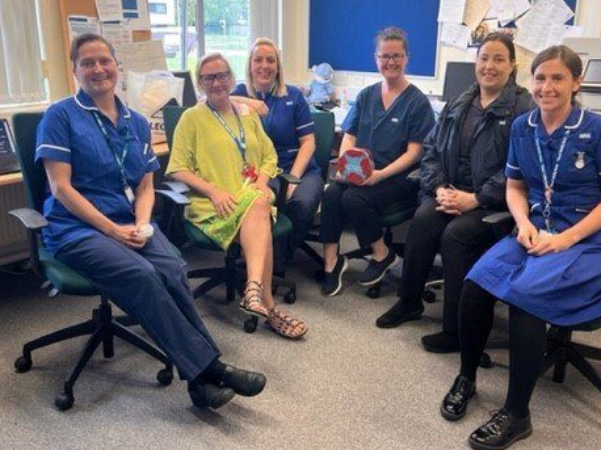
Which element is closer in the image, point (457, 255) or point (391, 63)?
point (457, 255)

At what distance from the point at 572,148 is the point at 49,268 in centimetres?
182

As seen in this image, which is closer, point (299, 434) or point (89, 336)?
point (299, 434)

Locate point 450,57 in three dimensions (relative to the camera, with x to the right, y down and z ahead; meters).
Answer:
(1.00, -1.11, 4.09)

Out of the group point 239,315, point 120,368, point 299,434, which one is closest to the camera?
point 299,434

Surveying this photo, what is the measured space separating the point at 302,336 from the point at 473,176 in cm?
98

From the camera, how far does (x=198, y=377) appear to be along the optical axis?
208cm

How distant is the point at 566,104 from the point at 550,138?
0.12 m

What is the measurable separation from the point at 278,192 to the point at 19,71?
1522 millimetres

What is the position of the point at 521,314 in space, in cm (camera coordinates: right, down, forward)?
(69, 28, 193)

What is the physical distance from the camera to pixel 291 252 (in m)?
3.17

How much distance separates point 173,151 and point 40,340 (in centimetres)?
95

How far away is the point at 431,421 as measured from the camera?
6.84ft

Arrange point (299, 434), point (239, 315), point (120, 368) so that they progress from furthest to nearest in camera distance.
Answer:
point (239, 315)
point (120, 368)
point (299, 434)

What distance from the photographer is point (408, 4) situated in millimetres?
4181

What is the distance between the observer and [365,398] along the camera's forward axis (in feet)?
7.27

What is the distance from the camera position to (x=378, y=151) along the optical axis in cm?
304

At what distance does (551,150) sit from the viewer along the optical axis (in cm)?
209

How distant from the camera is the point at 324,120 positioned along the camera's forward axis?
324cm

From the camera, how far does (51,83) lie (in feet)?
10.9

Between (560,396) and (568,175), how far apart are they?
80 cm

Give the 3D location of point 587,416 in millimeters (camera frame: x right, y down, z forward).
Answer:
(968, 646, 2106)

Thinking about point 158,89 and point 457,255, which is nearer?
point 457,255
